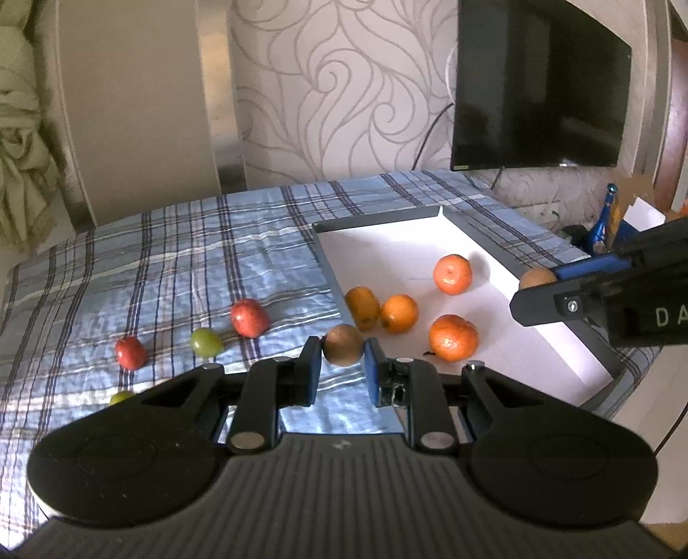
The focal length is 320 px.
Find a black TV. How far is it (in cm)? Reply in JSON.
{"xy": [537, 86], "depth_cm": 62.0}
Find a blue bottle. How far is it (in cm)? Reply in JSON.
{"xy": [604, 219], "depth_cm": 92.6}
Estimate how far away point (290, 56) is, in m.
0.518
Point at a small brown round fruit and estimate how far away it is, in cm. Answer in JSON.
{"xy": [342, 351], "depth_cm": 14.5}
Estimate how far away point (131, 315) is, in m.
0.300
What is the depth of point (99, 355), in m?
0.249
